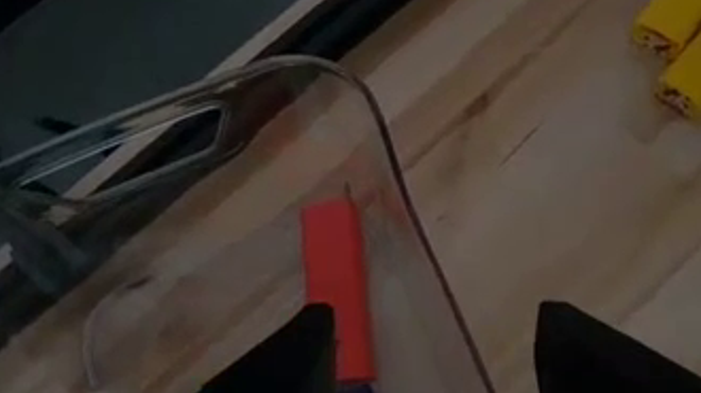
In the left-right direction, the red block near <332, 236> is displaced from the claw by 3.2 centimetres to the left.
In the gripper's forward direction, the gap from the tips to the red block near <332, 236> measures 17.6 centimetres.
